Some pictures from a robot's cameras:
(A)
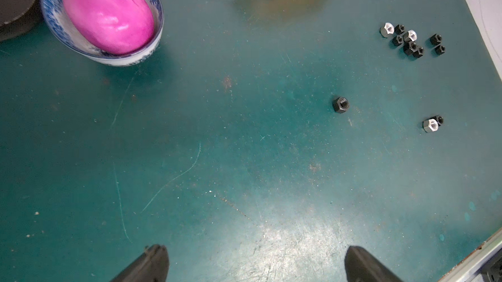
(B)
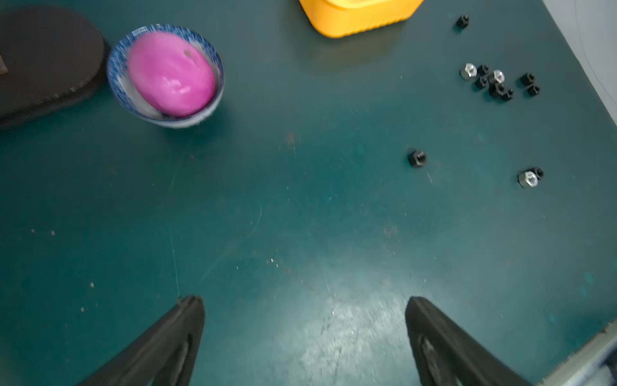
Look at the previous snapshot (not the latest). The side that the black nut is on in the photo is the right.
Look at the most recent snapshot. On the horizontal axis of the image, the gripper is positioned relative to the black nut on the left.
